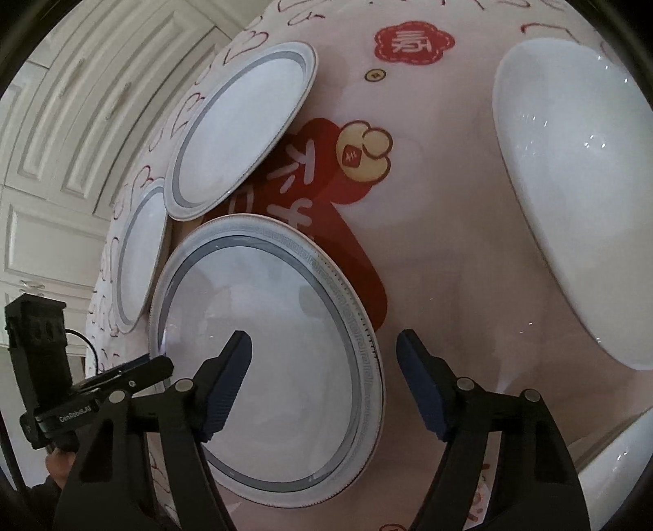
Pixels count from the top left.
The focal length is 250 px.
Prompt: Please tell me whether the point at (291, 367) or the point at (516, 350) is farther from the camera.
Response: That would be the point at (291, 367).

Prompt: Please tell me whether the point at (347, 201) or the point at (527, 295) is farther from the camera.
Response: That would be the point at (347, 201).

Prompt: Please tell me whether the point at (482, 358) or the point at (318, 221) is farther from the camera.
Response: That would be the point at (318, 221).

